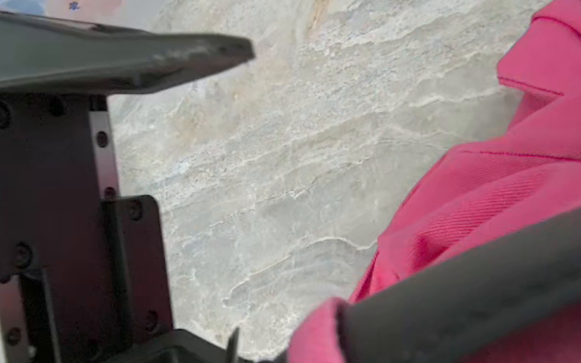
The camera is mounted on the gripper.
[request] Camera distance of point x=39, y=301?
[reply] ~15.7 centimeters
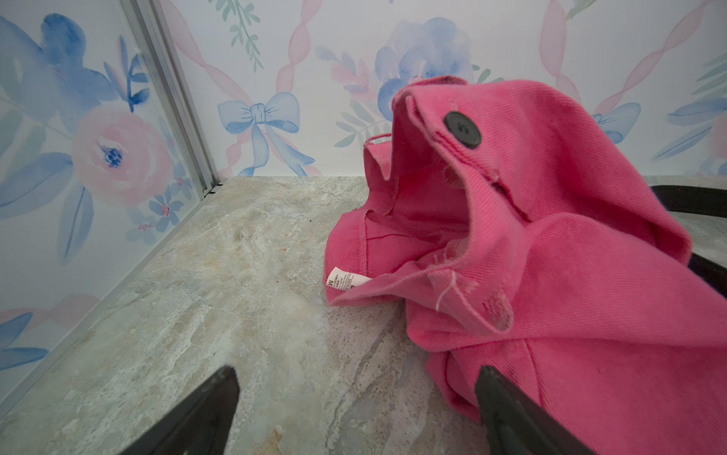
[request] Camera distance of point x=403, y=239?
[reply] ~24.3 centimeters
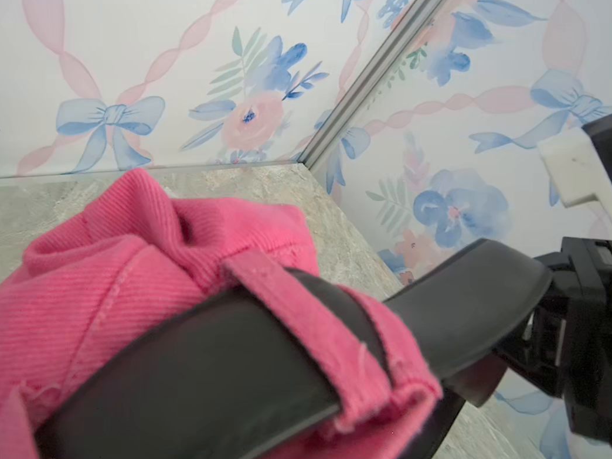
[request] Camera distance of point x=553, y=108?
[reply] ~68.6 centimeters
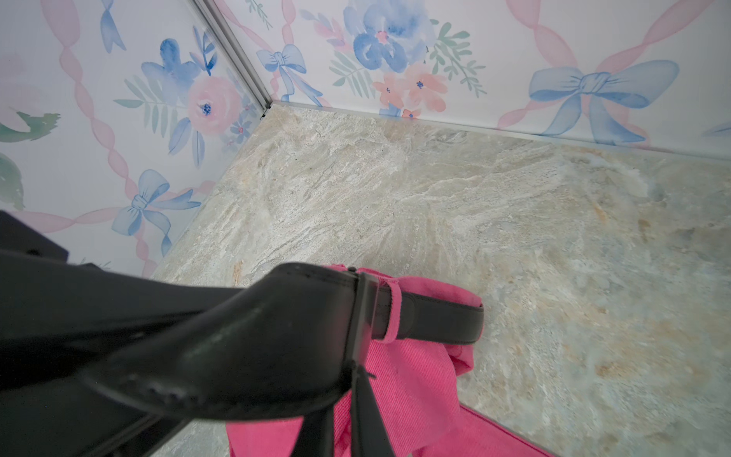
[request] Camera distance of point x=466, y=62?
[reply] ~42.5 centimeters
